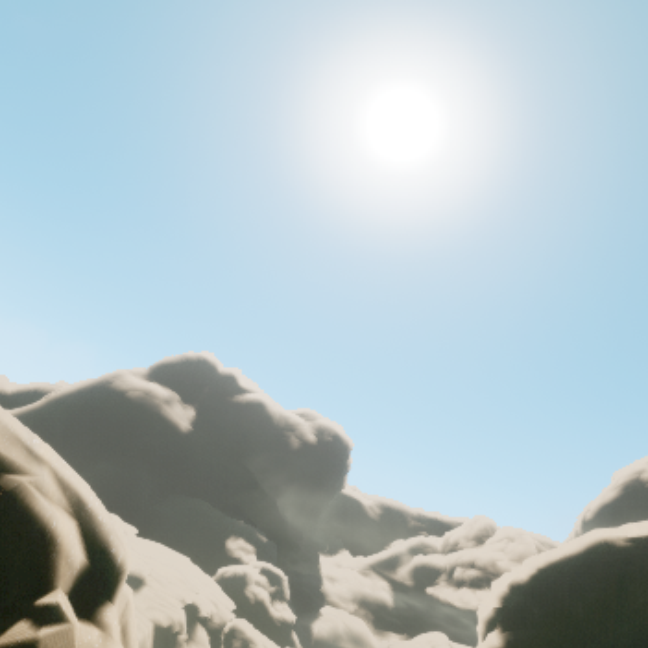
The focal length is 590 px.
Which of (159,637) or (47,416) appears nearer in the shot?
(159,637)

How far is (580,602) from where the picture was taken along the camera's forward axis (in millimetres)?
25407

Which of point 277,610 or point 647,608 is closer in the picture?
point 647,608

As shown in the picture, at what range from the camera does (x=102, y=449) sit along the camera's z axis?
68.6 metres

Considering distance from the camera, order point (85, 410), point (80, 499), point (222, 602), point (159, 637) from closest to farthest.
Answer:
1. point (80, 499)
2. point (159, 637)
3. point (222, 602)
4. point (85, 410)

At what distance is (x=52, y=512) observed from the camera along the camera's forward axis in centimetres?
531

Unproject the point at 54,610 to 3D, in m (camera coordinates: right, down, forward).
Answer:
(-2.35, 2.50, 4.84)

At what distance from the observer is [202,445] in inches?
3005

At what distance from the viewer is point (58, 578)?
5.16 m

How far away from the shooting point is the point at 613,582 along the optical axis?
2484 cm

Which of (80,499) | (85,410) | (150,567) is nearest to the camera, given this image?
(80,499)

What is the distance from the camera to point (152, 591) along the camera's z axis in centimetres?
3606

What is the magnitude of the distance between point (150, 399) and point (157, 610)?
41.5 m

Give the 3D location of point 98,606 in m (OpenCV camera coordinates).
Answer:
(-2.29, 2.88, 5.67)

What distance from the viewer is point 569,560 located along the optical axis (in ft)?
86.2

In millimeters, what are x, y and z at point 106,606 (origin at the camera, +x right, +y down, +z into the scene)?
(-2238, 2901, 5723)

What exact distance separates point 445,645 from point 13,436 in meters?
70.8

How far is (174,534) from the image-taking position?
61.7m

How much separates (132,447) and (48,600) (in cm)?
7033

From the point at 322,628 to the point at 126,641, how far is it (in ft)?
251

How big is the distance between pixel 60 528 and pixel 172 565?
132 feet

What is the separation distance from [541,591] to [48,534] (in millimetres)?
26380
